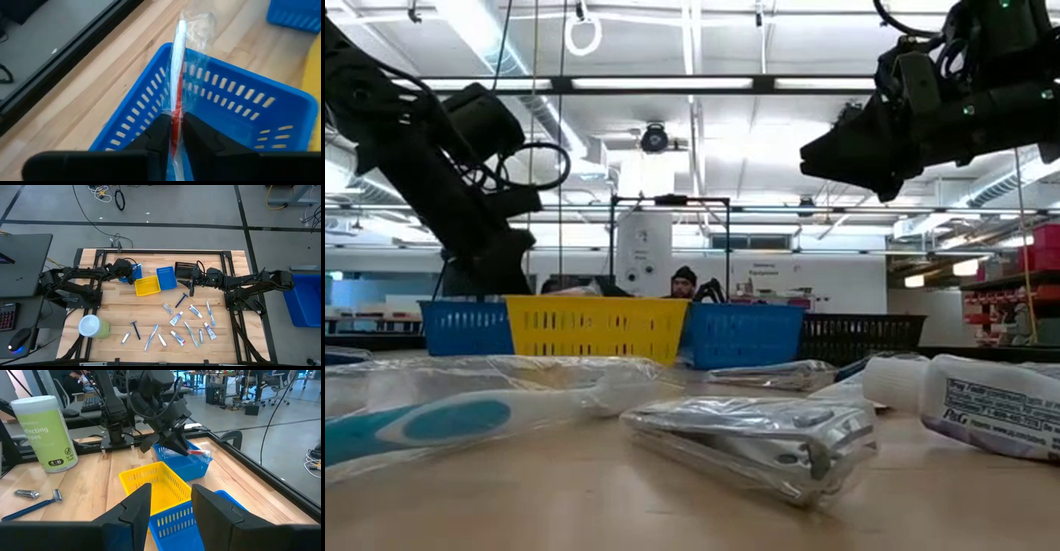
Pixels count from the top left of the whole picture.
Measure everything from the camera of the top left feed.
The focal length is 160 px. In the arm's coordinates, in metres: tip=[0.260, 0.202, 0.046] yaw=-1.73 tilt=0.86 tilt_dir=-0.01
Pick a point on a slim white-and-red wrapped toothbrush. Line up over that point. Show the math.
Slim white-and-red wrapped toothbrush: at (176, 95)
Going straight down, the gripper lands at: (176, 120)
Offset right in the image ≈ 0.001 m
Offset up in the image ≈ 0.013 m
Image right, in the arm's axes = (cos(yaw), sin(yaw)) = (cos(-1.73), sin(-1.73)) = (-0.159, -0.987)
Image up, in the arm's axes = (-sin(yaw), cos(yaw)) = (0.987, -0.159)
Move = offset right × image right + offset up × image up = 0.001 × (-0.159, -0.987) + 0.013 × (0.987, -0.159) = (0.013, -0.003) m
Goal = tip + move = (0.260, 0.202) + (0.013, -0.003) = (0.273, 0.199) m
Distance to move = √(0.013² + (-0.003)²) = 0.013 m
Lined up already (within 0.02 m)? 0.013 < 0.02, so yes
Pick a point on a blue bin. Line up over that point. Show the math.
Blue bin: at (241, 108)
Going straight down, the gripper lands at: (176, 120)
Offset right in the image ≈ 0.054 m
Offset up in the image ≈ 0.019 m
Image right, in the arm's axes = (cos(yaw), sin(yaw)) = (cos(-1.73), sin(-1.73)) = (-0.159, -0.987)
Image up, in the arm's axes = (-sin(yaw), cos(yaw)) = (0.987, -0.159)
Move = offset right × image right + offset up × image up = 0.054 × (-0.159, -0.987) + 0.019 × (0.987, -0.159) = (0.010, -0.056) m
Goal = tip + move = (0.260, 0.202) + (0.010, -0.056) = (0.270, 0.146) m
Distance to move = √(0.010² + (-0.056)²) = 0.057 m
Lined up already (within 0.02 m)? 0.057 ≥ 0.02, so no
